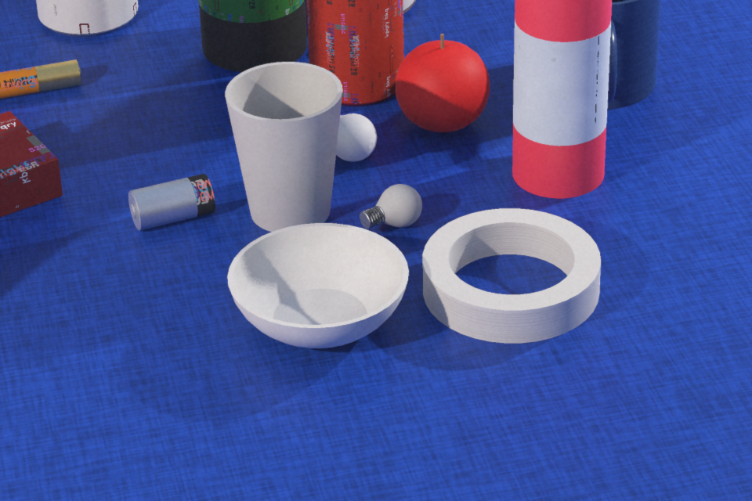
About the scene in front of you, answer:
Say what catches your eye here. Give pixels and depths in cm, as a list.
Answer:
- cup (286, 147): 133.0 cm
- battery (171, 201): 137.3 cm

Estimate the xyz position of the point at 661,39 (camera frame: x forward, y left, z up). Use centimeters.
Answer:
(157.0, -20.6, 15.2)

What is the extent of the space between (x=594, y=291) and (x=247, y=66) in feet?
1.204

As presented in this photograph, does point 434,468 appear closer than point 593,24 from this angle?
Yes

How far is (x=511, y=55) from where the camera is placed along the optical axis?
5.107ft

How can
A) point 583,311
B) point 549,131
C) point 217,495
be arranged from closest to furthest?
point 217,495
point 583,311
point 549,131

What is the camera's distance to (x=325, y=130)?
1335mm

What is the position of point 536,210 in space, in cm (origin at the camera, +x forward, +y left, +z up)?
(134.9, -9.9, 2.4)

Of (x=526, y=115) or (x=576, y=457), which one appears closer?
(x=576, y=457)

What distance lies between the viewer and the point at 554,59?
1.345 m

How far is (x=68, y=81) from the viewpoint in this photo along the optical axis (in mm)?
1523

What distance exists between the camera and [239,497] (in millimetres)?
1171

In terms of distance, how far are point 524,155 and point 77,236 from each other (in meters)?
0.289

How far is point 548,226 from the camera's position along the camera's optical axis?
1334mm

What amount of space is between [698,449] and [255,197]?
337 mm

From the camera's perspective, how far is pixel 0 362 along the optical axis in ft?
4.181

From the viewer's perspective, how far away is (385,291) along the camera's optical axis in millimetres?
1300

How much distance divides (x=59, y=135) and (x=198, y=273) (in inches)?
7.71
